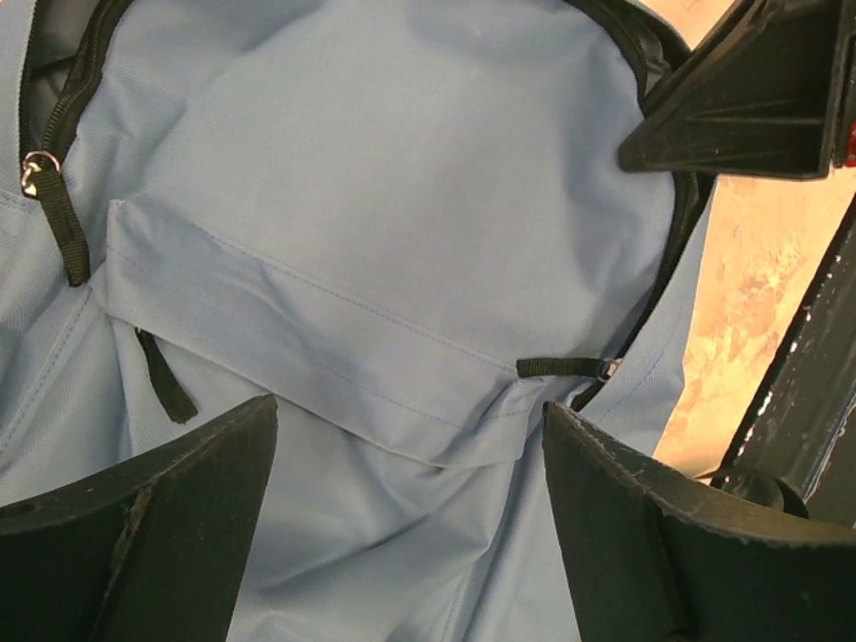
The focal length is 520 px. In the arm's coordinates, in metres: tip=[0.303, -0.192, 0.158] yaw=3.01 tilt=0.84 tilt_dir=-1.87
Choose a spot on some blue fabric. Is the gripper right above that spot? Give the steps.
Blue fabric: pixel (355, 206)
Where the gripper would land: (373, 370)
Offset right in the image ≈ -0.009 m
Offset up in the image ≈ 0.082 m
Image right, in the arm's axes = (cos(yaw), sin(yaw)) = (cos(3.01), sin(3.01)) = (-0.991, 0.131)
Image up, in the arm's axes = (-sin(yaw), cos(yaw)) = (-0.131, -0.991)
Move = offset right × image right + offset up × image up = -0.009 × (-0.991, 0.131) + 0.082 × (-0.131, -0.991) = (-0.002, -0.082) m
New position = tip + move = (0.303, -0.192) + (-0.002, -0.082) = (0.301, -0.274) m
Length of the move = √((-0.002)² + (-0.082)²) = 0.082 m
Lined up (within 0.02 m)? 0.082 ≥ 0.02, so no
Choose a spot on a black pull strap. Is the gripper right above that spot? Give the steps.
Black pull strap: pixel (48, 183)
Where the gripper would land: (373, 370)
Offset right in the image ≈ -0.131 m
Offset up in the image ≈ 0.080 m
Image right, in the arm's axes = (cos(yaw), sin(yaw)) = (cos(3.01), sin(3.01)) = (-0.991, 0.131)
Image up, in the arm's axes = (-sin(yaw), cos(yaw)) = (-0.131, -0.991)
Move = offset right × image right + offset up × image up = -0.131 × (-0.991, 0.131) + 0.080 × (-0.131, -0.991) = (0.119, -0.096) m
New position = tip + move = (0.303, -0.192) + (0.119, -0.096) = (0.422, -0.288) m
Length of the move = √(0.119² + (-0.096)²) = 0.153 m
Lined up (within 0.02 m)? 0.153 ≥ 0.02, so no
